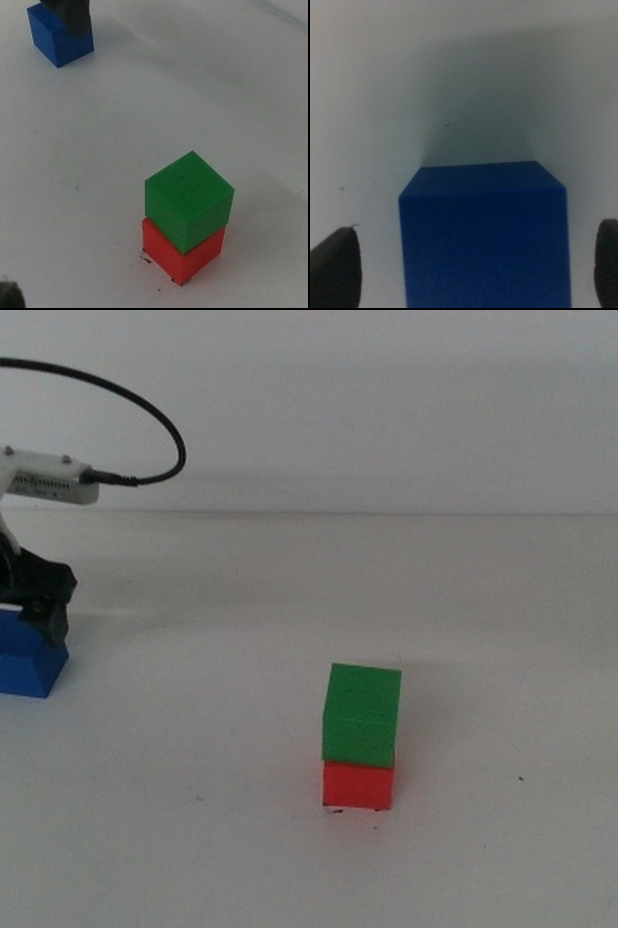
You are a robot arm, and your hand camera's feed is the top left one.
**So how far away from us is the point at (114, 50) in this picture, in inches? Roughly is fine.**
Looks like 27 inches.

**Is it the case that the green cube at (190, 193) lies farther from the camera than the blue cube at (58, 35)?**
no

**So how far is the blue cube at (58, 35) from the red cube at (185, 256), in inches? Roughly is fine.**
Best guess: 11 inches.

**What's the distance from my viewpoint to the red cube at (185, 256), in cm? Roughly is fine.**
Around 47 centimeters.

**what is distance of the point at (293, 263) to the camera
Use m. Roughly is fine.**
Depth: 0.52 meters.

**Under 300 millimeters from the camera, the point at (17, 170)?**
no

